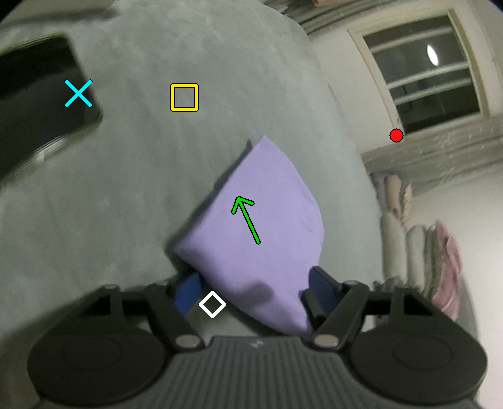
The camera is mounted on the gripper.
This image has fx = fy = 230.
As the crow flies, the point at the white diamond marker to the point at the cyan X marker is 6.3 inches.
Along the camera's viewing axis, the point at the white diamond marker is 6.0 inches out.
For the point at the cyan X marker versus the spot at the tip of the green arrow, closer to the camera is the point at the cyan X marker.
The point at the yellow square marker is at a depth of 6.7 inches.
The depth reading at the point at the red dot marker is 88.5 inches.
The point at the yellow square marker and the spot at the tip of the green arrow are 3.8 inches apart.
